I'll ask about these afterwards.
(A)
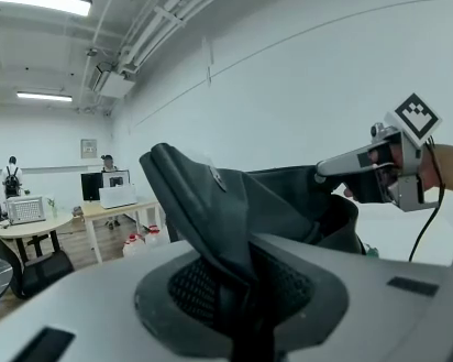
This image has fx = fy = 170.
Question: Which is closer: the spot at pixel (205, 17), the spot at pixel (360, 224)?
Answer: The spot at pixel (360, 224)

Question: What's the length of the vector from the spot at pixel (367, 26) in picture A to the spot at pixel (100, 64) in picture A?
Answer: Around 384.5 cm

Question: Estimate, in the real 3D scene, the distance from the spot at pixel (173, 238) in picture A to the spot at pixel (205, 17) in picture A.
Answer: Around 260.7 cm

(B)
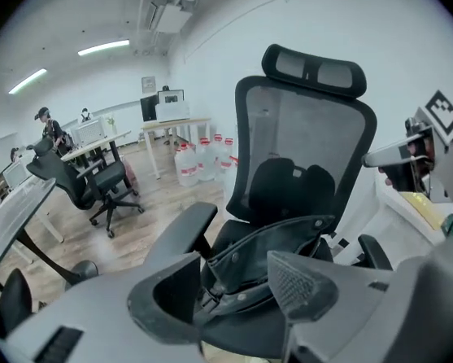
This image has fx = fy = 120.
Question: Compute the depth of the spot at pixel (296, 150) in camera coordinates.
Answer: Around 40.2 cm

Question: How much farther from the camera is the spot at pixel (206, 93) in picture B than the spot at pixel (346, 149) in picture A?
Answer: 107.8 cm

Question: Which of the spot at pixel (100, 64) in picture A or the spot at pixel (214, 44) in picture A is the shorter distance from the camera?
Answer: The spot at pixel (214, 44) in picture A

